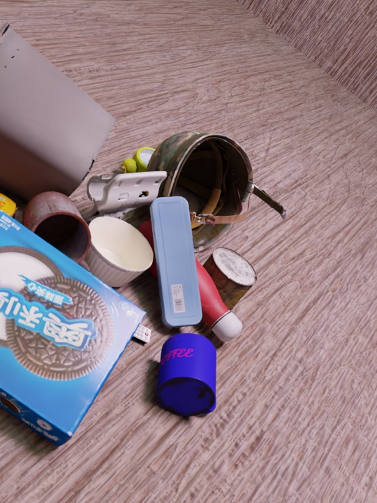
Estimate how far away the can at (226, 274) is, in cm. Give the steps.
Edge pixels: (207, 258), (247, 291)
Physical size parallel to the image plane ≈ 9.0 cm
Apparent size = sqrt((247 - 207)^2 + (291 - 258)^2) = 52 px
Focal length ≈ 640 px
Depth = focal length * physical size / apparent size = 640 * 9.0 / 52 = 110.8 cm
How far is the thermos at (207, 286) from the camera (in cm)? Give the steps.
Edge pixels: (148, 219), (233, 338)
Physical size parallel to the image plane ≈ 24.0 cm
Apparent size = sqrt((233 - 148)^2 + (338 - 219)^2) = 146 px
Depth = focal length * physical size / apparent size = 640 * 24.0 / 146 = 105.2 cm
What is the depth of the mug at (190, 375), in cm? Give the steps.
Edge pixels: (185, 333), (185, 417)
Physical size parallel to the image plane ≈ 11.8 cm
Apparent size = 417 - 333 = 84 px
Depth = focal length * physical size / apparent size = 640 * 11.8 / 84 = 89.9 cm
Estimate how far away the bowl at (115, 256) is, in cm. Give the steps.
Edge pixels: (116, 217), (116, 287)
Physical size parallel to the image plane ≈ 11.0 cm
Apparent size = 287 - 217 = 70 px
Depth = focal length * physical size / apparent size = 640 * 11.0 / 70 = 100.6 cm
